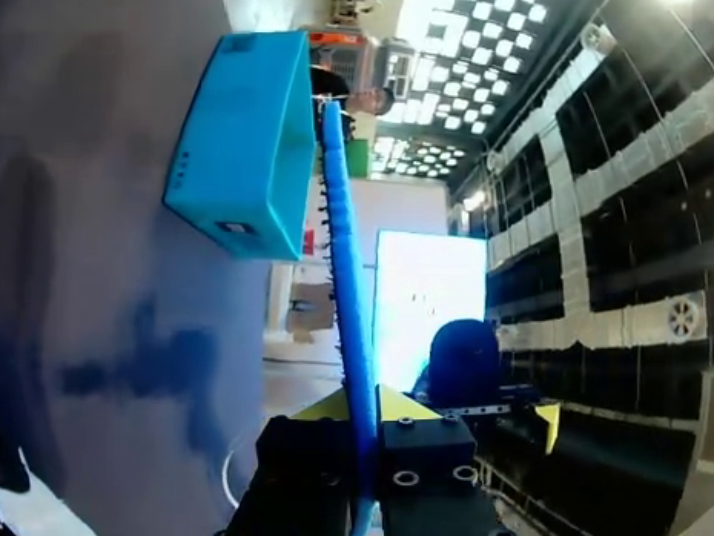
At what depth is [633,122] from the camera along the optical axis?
3152 mm

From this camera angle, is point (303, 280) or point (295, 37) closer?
point (295, 37)

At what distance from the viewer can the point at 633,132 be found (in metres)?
3.193

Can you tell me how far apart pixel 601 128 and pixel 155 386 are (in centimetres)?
599.4

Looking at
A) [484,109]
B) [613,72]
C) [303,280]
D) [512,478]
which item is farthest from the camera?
[484,109]

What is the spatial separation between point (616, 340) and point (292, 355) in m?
4.188

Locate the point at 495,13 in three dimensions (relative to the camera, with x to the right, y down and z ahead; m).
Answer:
(2.484, -4.679, 4.182)

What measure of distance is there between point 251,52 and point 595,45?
6089 millimetres

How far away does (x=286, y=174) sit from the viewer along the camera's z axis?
735mm

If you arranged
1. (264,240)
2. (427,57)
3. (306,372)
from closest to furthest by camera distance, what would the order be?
(264,240), (306,372), (427,57)

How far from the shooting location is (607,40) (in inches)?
120.99

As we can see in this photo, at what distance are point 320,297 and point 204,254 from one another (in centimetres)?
136.1

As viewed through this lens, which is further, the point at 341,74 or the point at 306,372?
the point at 341,74

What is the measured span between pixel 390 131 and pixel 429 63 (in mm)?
1978

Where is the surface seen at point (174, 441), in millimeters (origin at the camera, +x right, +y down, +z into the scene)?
(-264, 249, 363)

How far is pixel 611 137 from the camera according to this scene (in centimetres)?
362.8

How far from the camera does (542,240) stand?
5.167 metres

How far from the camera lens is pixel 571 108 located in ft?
14.646

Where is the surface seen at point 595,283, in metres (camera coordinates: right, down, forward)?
(3.708, 0.263, 4.087)

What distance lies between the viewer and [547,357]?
502.5 cm

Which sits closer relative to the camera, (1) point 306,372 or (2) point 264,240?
(2) point 264,240

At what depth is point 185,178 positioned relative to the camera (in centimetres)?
35.2

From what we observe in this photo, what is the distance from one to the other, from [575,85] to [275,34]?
20.506 feet
